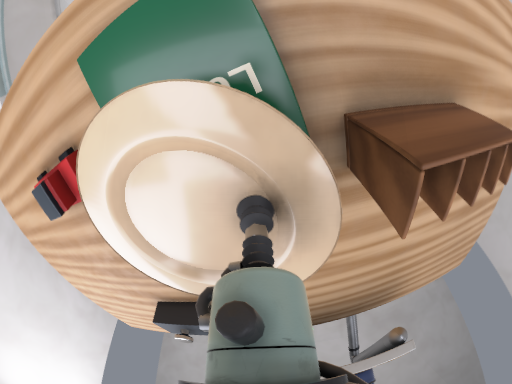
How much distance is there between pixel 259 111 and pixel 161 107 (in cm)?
4.5

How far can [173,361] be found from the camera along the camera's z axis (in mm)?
2280

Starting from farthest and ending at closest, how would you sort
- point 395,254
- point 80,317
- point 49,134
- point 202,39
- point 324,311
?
1. point 80,317
2. point 324,311
3. point 395,254
4. point 49,134
5. point 202,39

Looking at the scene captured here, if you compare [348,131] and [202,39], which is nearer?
[202,39]

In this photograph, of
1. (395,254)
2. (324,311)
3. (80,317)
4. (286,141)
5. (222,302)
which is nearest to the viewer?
(222,302)

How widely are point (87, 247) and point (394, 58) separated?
21.79 inches

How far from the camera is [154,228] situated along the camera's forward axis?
0.145m

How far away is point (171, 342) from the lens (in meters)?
2.603

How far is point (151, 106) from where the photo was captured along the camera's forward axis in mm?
77

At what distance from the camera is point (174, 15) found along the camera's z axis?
0.316ft

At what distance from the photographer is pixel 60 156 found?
0.158m

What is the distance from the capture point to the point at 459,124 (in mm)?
97

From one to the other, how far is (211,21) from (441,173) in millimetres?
200

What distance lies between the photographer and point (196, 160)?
107mm

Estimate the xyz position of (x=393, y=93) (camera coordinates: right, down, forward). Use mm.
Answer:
(141, -101, 150)

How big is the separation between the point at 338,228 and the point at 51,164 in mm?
369

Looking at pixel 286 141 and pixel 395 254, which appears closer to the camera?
pixel 286 141

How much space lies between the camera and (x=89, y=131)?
0.272 ft

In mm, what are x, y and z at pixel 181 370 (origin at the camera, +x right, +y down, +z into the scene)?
(-1232, 2951, 2134)

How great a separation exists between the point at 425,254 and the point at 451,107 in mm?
359

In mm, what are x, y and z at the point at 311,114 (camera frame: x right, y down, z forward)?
(51, -72, 167)

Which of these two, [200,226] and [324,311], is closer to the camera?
[200,226]

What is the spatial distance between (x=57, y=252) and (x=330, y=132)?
0.642 meters
